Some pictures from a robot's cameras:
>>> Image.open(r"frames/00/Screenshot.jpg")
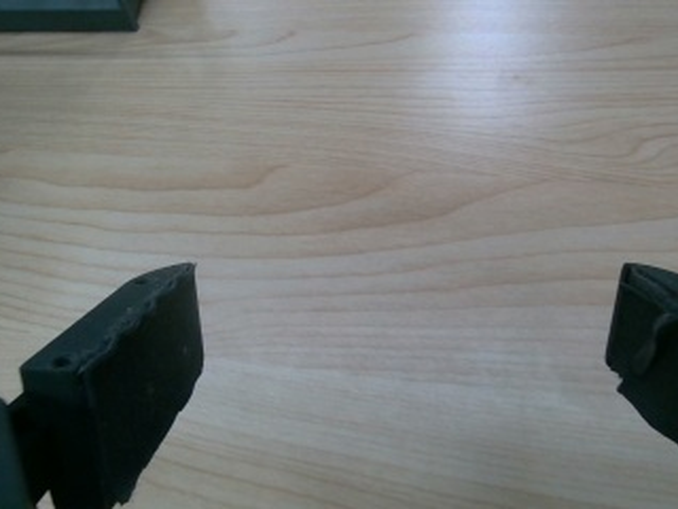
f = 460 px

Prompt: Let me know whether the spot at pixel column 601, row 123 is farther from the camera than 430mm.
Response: No

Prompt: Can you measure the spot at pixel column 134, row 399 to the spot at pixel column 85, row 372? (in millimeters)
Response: 11

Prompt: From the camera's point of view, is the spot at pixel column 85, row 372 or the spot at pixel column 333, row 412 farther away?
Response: spot at pixel column 333, row 412

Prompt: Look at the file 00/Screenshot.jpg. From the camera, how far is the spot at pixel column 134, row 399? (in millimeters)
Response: 70

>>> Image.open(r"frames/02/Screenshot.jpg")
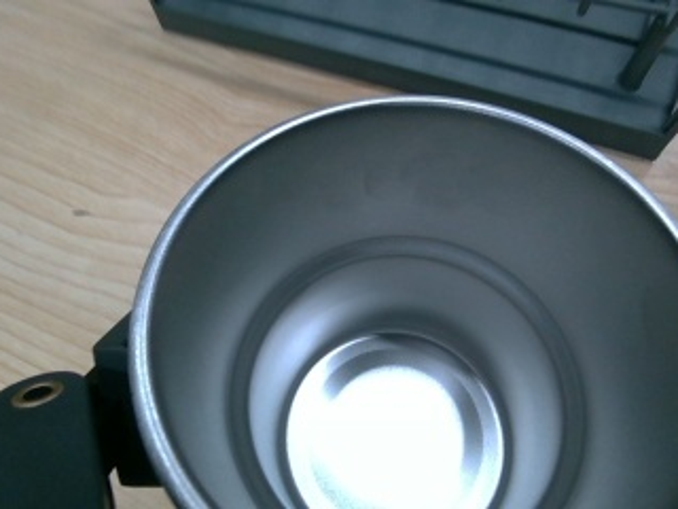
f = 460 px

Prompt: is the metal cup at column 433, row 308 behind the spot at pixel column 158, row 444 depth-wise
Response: Yes

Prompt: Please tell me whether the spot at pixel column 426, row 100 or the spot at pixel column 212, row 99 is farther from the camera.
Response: spot at pixel column 212, row 99

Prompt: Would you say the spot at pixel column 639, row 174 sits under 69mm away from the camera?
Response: No

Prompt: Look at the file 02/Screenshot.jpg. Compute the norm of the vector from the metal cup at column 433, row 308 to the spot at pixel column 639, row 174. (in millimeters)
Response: 125

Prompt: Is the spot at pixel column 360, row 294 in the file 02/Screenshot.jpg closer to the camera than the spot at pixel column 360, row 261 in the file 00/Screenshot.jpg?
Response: Yes

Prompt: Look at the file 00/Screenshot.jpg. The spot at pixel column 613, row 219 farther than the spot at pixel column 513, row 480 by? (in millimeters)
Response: 39

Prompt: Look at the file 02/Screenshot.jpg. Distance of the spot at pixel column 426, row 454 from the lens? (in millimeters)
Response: 99

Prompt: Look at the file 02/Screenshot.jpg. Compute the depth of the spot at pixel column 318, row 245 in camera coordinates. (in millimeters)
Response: 87

